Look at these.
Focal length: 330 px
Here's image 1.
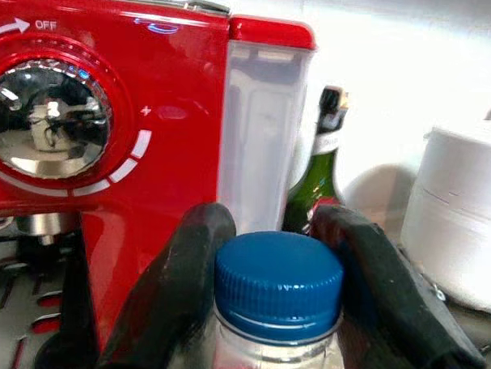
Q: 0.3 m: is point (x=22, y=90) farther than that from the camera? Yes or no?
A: no
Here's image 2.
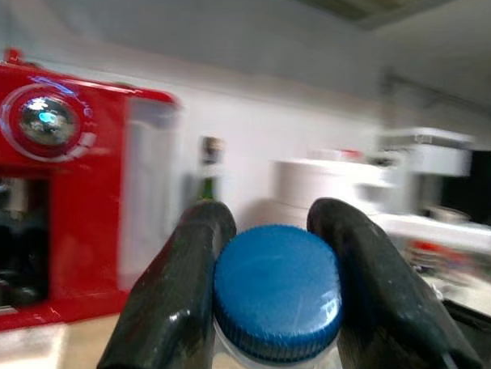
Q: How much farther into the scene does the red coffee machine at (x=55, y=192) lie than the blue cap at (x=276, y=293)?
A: 0.274 m
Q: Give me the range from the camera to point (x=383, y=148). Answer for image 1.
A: 0.498 m
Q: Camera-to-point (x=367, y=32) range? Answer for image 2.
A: 0.857 m
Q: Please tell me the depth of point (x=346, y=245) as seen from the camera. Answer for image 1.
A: 0.076 m
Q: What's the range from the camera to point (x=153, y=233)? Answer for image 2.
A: 0.408 m
